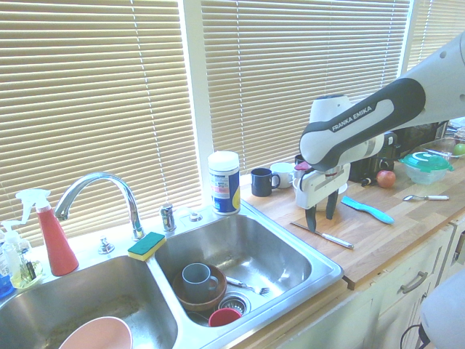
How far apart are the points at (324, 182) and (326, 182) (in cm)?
1.1
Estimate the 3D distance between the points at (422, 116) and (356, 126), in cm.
9.3
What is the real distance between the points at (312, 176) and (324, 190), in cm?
6.7
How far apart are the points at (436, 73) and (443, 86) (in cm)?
2.2
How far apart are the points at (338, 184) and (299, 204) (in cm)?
14.6
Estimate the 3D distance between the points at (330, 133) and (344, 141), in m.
0.03
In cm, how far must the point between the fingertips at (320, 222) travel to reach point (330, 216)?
4.1
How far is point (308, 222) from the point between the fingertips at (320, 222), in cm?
5.8
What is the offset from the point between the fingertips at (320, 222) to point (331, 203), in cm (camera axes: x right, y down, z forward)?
3.0, -5.5, 0.0
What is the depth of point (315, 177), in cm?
68.5
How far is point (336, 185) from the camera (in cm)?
76.5
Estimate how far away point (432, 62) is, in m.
0.40
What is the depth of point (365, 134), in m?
0.47
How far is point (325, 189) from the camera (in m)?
0.73
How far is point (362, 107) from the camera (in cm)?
46.1
